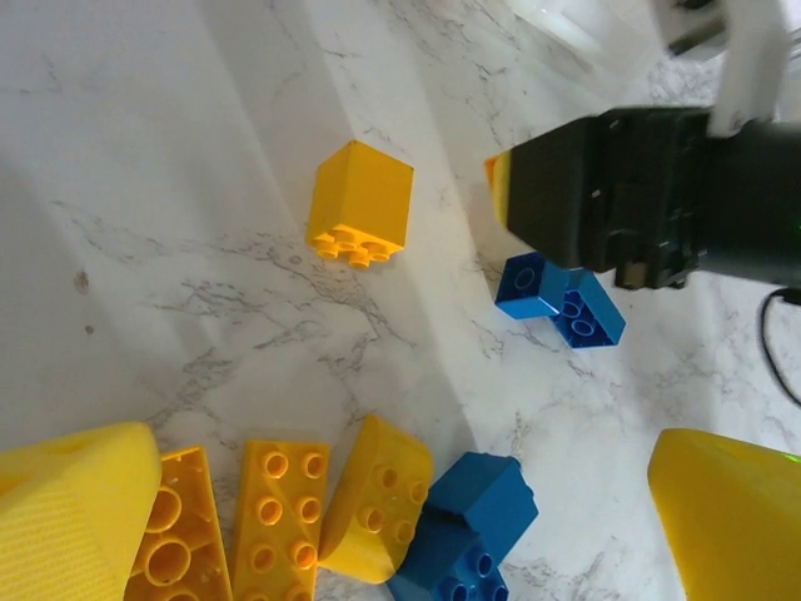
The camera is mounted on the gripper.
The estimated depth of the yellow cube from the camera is 19.5 centimetres.
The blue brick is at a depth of 20.4 centimetres.
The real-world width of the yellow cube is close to 4.3 centimetres.
